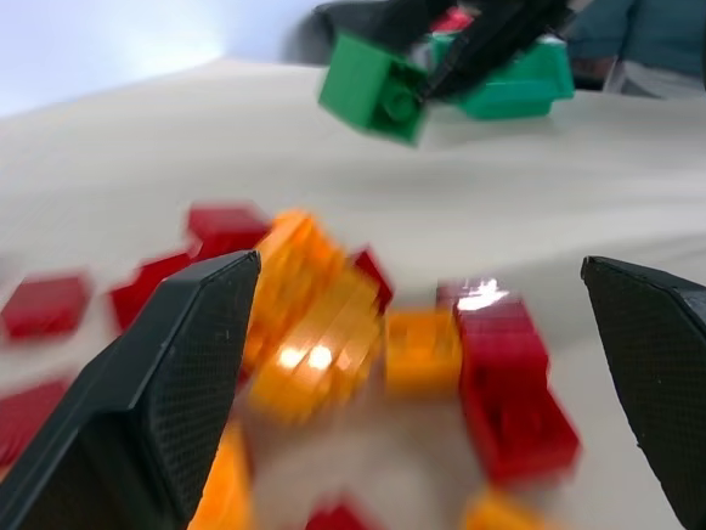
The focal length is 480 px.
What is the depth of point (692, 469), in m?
0.069
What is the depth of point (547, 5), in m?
0.212
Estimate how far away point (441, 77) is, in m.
0.204
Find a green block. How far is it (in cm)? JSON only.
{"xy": [368, 86], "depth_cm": 20.3}
